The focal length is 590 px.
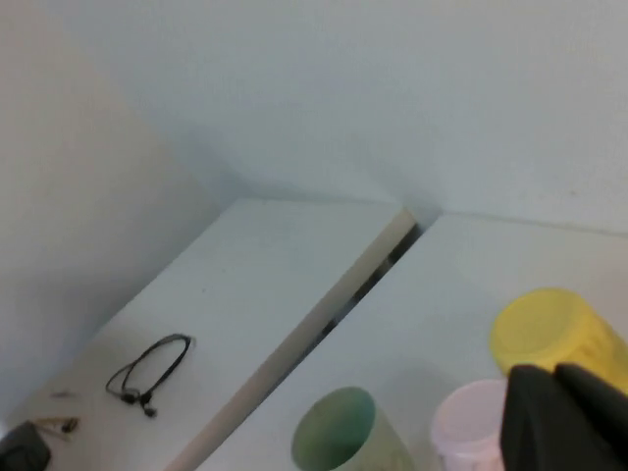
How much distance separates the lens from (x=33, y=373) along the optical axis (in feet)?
4.767

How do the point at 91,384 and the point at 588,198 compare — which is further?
the point at 91,384

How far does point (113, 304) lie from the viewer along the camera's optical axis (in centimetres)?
152.4

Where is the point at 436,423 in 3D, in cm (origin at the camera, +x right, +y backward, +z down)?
(6.7, -31.2, 9.1)

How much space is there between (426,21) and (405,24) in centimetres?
2.7

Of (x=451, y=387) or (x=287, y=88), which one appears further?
(x=287, y=88)

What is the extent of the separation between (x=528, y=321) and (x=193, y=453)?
0.514 m

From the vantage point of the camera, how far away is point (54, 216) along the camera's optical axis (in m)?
1.427

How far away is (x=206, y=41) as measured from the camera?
897 millimetres

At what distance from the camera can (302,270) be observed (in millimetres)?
913

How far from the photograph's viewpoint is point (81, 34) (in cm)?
133.0

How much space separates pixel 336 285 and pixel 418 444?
32.7cm

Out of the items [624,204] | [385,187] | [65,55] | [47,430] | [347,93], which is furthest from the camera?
[65,55]

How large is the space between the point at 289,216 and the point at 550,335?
2.731 feet

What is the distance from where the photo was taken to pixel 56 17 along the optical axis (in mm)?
1347

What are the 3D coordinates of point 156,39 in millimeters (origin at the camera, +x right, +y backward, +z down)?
(-263, -1029, -367)

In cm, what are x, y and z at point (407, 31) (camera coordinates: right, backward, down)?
(9.3, -55.6, -20.6)

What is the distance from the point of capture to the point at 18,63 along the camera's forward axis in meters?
1.346

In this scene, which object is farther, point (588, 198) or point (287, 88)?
point (287, 88)

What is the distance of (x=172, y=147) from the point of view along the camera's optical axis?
5.041 ft

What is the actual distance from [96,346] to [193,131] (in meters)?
0.499

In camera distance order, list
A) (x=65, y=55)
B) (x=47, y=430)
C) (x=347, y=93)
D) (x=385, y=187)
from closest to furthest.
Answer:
(x=347, y=93)
(x=385, y=187)
(x=47, y=430)
(x=65, y=55)

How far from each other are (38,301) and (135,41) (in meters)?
0.691
